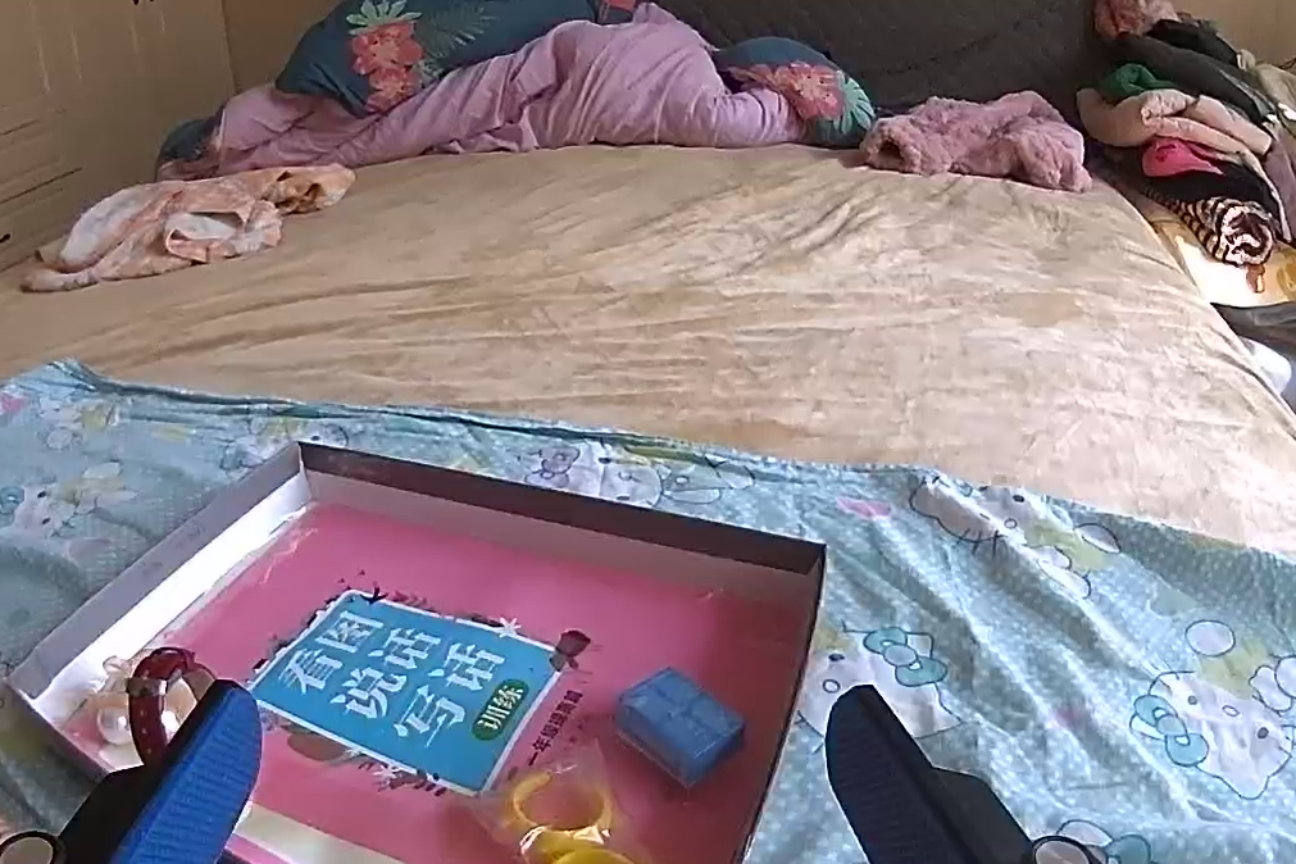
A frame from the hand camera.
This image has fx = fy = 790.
1. What's the actual width across the small blue box?
31 mm
